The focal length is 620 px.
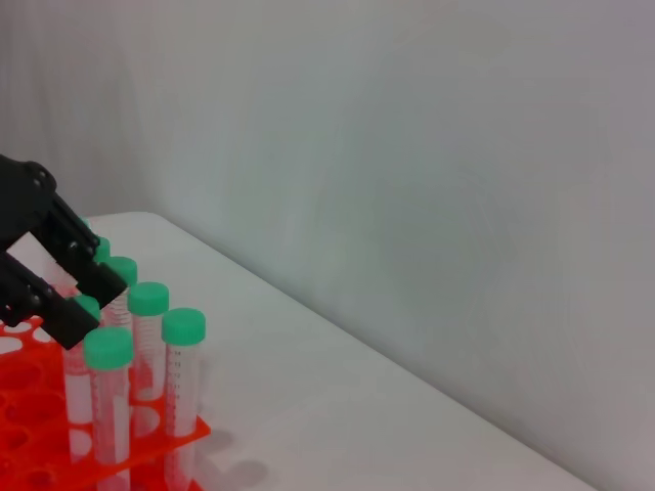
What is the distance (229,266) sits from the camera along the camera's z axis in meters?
0.60

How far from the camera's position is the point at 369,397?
1.392 feet

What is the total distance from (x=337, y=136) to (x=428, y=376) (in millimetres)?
197

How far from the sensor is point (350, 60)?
1.521 feet

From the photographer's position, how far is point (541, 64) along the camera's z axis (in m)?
0.35

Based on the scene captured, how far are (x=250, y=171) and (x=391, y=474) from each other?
322 mm

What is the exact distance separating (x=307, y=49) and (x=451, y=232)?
19.5 centimetres

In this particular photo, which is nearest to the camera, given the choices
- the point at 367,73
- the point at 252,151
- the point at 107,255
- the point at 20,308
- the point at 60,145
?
the point at 20,308

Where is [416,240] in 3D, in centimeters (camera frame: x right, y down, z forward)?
(5.8, -0.4, 44.4)

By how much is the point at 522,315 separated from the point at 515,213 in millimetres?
65

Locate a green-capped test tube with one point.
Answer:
(87, 305)

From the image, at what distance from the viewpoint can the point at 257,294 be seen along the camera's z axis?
55.3 centimetres

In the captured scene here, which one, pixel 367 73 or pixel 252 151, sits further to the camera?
pixel 252 151

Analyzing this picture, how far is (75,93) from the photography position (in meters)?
0.85

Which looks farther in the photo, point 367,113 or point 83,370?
point 367,113

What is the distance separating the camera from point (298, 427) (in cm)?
38.6

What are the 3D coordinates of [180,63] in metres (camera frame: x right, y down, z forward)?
(-0.158, -0.188, 0.641)

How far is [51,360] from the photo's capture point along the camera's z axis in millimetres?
362
